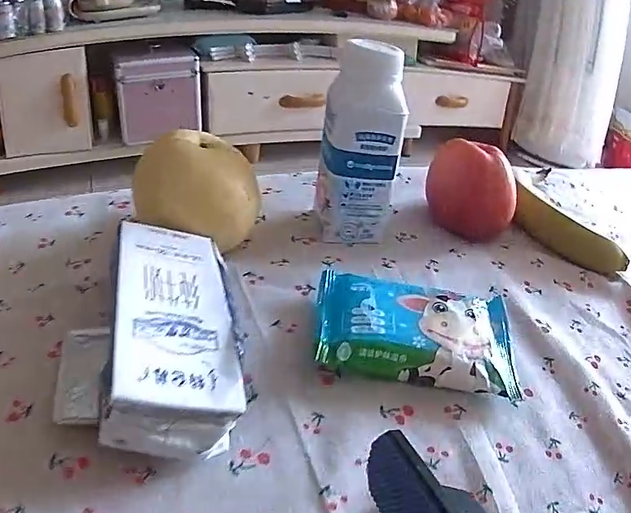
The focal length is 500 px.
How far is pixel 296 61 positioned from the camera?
1.341m

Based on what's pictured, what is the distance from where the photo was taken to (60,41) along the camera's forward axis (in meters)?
1.025

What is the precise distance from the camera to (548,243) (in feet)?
1.262

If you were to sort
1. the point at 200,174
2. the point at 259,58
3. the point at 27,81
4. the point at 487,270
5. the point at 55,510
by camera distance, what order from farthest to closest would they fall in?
1. the point at 259,58
2. the point at 27,81
3. the point at 487,270
4. the point at 200,174
5. the point at 55,510

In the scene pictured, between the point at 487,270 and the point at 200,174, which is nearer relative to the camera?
the point at 200,174

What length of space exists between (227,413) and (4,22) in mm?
1192

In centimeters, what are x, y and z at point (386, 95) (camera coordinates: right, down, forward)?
(4.8, -9.8, 29.9)

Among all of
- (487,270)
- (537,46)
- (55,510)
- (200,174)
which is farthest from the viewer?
(537,46)

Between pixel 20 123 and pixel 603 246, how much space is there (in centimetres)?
126.8

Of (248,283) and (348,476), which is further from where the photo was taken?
(248,283)

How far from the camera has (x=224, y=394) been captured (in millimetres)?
187

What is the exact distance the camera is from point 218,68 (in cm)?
123.6

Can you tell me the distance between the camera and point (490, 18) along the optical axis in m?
1.528

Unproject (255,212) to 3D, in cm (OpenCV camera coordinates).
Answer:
(-3.7, -2.7, 30.7)

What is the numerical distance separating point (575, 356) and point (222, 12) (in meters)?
1.308

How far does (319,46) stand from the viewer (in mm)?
1375

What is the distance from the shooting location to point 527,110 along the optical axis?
5.574 feet

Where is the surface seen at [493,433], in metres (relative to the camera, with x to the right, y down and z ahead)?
(0.095, 0.084, 0.232)

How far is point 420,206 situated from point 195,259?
21.8 centimetres

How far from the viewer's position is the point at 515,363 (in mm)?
275

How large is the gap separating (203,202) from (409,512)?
0.225 m

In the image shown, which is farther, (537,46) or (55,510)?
(537,46)

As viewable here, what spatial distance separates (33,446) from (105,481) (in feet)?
0.129
